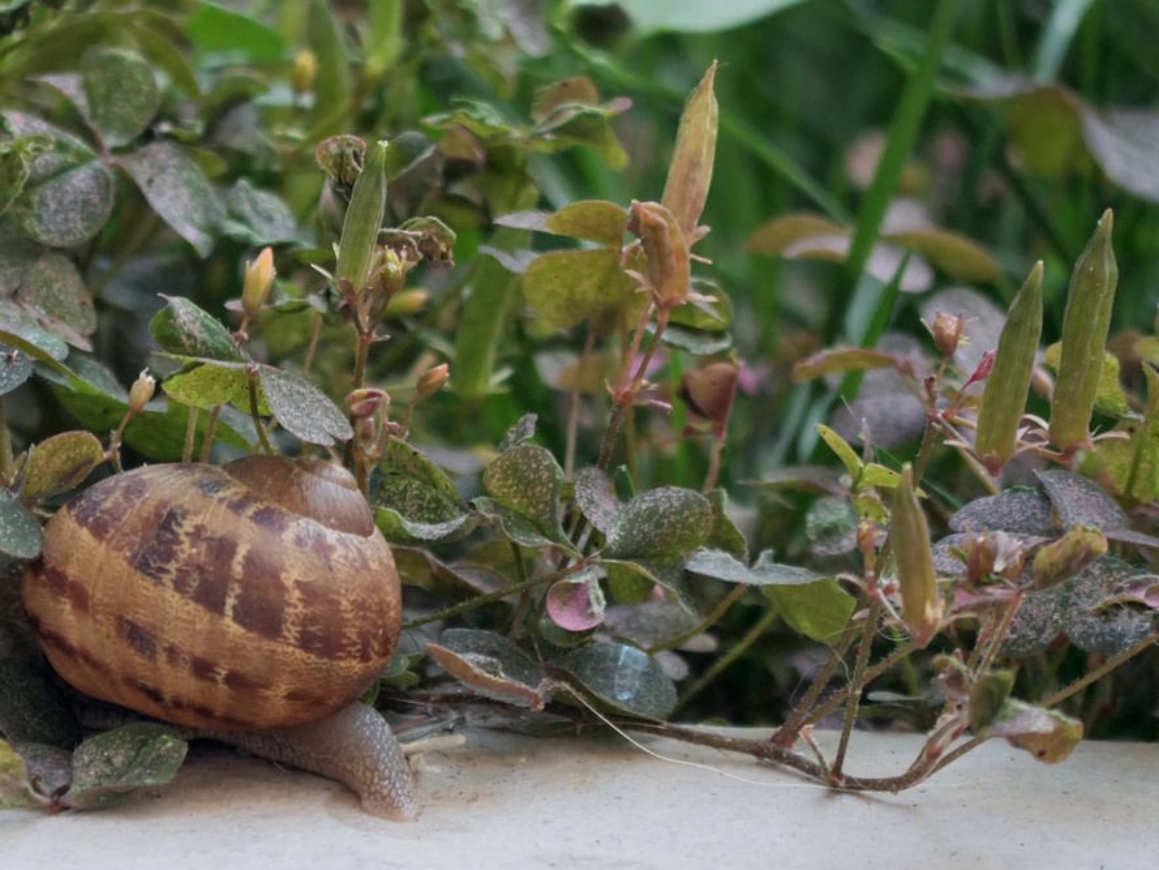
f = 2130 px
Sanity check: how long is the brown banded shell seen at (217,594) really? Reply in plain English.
From one end to the other, the brown banded shell seen at (217,594) is roughly 0.03 m.
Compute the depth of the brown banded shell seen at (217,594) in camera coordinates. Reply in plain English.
From the lens, the brown banded shell seen at (217,594) is about 0.17 m away.
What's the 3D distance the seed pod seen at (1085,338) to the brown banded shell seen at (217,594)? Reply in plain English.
Straight-line distance, the seed pod seen at (1085,338) to the brown banded shell seen at (217,594): 0.07 m.
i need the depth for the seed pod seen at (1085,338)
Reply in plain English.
From the lens, the seed pod seen at (1085,338) is about 0.17 m away.
